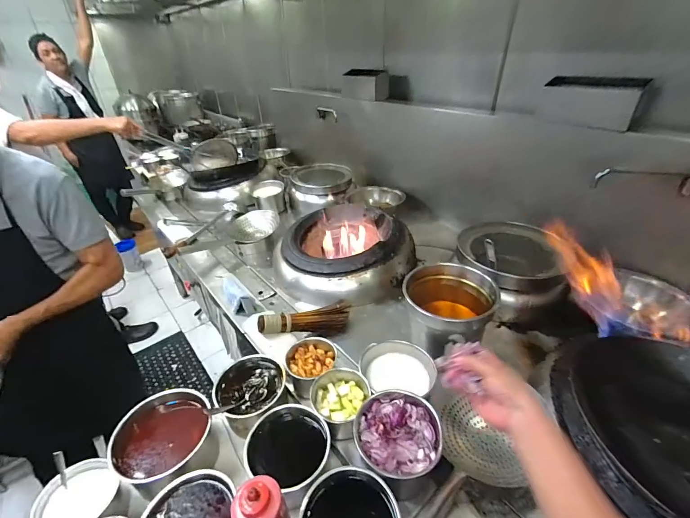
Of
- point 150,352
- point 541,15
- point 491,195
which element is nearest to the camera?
point 541,15

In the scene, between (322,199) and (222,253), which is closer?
(222,253)

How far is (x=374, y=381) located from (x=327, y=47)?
2194 mm

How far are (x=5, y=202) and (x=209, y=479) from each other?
2.533ft

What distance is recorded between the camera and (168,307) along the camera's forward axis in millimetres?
2388

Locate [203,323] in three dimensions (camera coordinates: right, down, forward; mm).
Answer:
(-968, 440, 2230)

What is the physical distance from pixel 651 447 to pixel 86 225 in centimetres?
133.1

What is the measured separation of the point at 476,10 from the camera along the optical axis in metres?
1.358

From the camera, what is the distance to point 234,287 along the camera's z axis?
1.065 m

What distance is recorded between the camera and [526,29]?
1.213 metres

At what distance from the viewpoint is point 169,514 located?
1.716 feet

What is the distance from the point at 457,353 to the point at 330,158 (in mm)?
2128

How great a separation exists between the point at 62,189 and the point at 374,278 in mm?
880

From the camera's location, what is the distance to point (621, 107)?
1071mm

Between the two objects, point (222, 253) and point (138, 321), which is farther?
point (138, 321)

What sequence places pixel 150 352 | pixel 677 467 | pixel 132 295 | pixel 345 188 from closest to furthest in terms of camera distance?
pixel 677 467, pixel 345 188, pixel 150 352, pixel 132 295

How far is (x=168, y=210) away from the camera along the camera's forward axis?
1898 millimetres

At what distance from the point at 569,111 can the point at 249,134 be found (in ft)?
7.096

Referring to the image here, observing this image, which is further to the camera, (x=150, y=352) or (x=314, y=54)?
(x=314, y=54)

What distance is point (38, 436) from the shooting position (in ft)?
2.922

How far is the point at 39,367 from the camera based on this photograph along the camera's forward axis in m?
0.911

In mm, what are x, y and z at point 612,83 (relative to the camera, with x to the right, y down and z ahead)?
(865, -568, 1058)

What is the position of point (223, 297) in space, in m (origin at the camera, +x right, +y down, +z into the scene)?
(-0.401, 0.126, 1.081)
